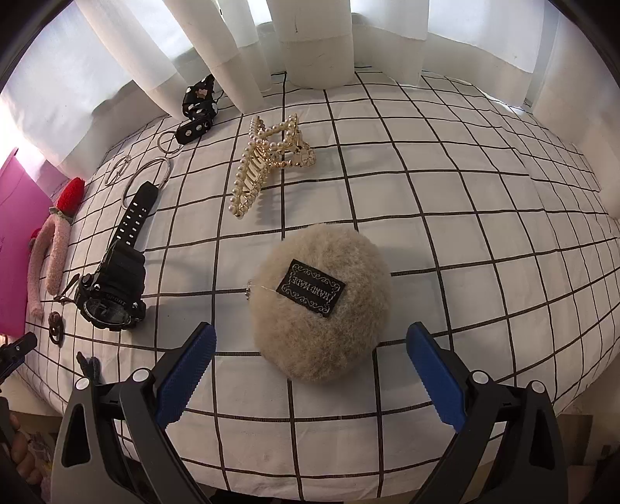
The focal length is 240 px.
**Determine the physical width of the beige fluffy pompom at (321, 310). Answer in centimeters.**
6.3 centimeters

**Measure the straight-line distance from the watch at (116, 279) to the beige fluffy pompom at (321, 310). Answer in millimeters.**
125 millimeters

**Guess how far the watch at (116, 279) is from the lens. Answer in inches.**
4.3 inches

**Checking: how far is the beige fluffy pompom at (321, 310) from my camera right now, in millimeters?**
94 millimeters

